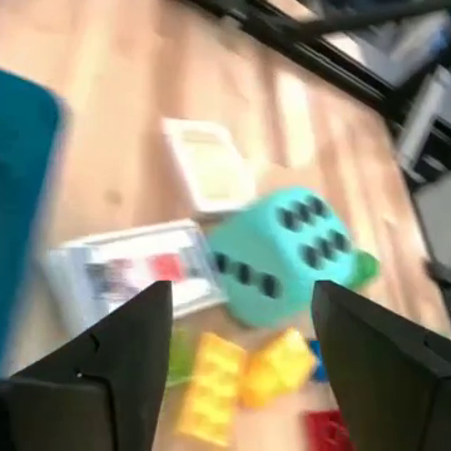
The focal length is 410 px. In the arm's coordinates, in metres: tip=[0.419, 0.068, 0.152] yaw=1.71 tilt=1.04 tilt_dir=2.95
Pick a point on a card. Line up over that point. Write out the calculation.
Card: pixel (137, 272)
Spot straight below the gripper: (89, 409)
Gap right in the image ≈ 0.011 m
Gap up in the image ≈ 0.080 m
Image right, in the arm's axes = (cos(yaw), sin(yaw)) = (cos(1.71), sin(1.71)) = (-0.139, 0.990)
Image up, in the arm's axes = (-sin(yaw), cos(yaw)) = (-0.990, -0.139)
Move = gap right × image right + gap up × image up = 0.011 × (-0.139, 0.990) + 0.080 × (-0.990, -0.139) = (-0.081, 0.000) m
New position = tip + move = (0.419, 0.068) + (-0.081, 0.000) = (0.338, 0.068) m
Length of the move = √((-0.081)² + 0.000²) = 0.081 m
Lined up before the move (within 0.02 m)? 0.081 ≥ 0.02, so no
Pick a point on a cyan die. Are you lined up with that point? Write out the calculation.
Cyan die: pixel (282, 256)
Spot straight below the gripper: (89, 409)
Gap right in the image ≈ 0.088 m
Gap up in the image ≈ 0.087 m
Image right, in the arm's axes = (cos(yaw), sin(yaw)) = (cos(1.71), sin(1.71)) = (-0.139, 0.990)
Image up, in the arm's axes = (-sin(yaw), cos(yaw)) = (-0.990, -0.139)
Move = gap right × image right + gap up × image up = 0.088 × (-0.139, 0.990) + 0.087 × (-0.990, -0.139) = (-0.098, 0.075) m
New position = tip + move = (0.419, 0.068) + (-0.098, 0.075) = (0.321, 0.143) m
Length of the move = √((-0.098)² + 0.075²) = 0.123 m
Lined up (within 0.02 m)? 0.123 ≥ 0.02, so no
